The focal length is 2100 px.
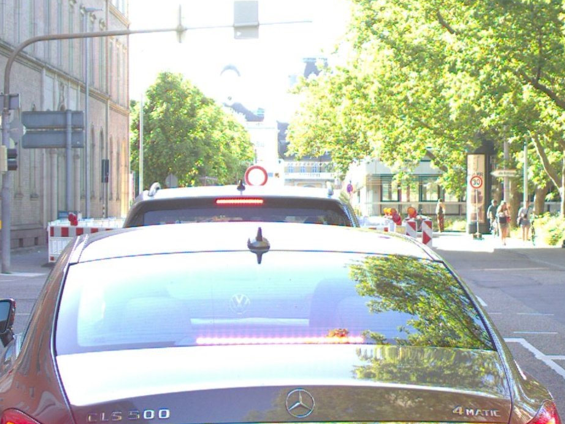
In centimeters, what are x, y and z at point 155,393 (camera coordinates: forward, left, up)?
(571, 34, -49)

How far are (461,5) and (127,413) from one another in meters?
67.6

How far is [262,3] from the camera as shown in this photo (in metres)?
48.0

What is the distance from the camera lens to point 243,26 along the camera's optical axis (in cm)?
4793

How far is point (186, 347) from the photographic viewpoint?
242 inches

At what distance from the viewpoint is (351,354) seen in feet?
20.4

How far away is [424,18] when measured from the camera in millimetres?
71466

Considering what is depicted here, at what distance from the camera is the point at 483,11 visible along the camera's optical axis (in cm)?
6801

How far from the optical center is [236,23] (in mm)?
47897

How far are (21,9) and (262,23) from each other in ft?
44.6

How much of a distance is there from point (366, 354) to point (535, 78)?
6628cm

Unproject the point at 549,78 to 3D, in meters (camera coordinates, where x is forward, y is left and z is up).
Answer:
(69.07, -8.78, 4.38)

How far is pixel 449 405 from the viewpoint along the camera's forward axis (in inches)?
229

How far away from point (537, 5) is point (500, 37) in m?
2.56

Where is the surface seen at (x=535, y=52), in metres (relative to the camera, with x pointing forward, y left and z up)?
(69.70, -8.42, 5.27)

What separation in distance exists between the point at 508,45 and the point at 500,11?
438cm

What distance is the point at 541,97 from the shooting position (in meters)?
70.1
